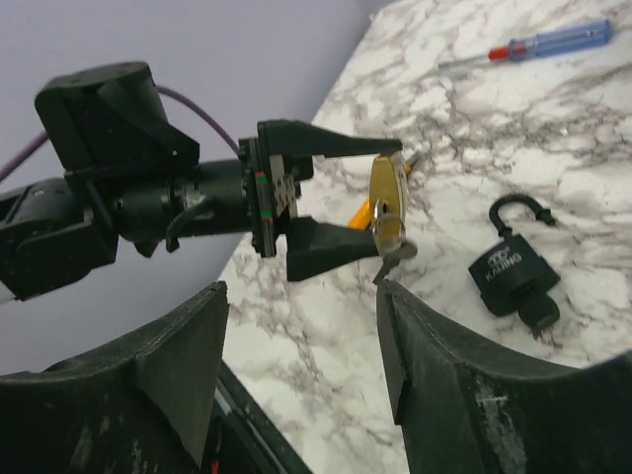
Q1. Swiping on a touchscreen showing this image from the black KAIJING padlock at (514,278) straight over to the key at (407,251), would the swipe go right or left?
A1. left

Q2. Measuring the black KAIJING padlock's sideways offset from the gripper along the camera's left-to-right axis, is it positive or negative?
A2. positive

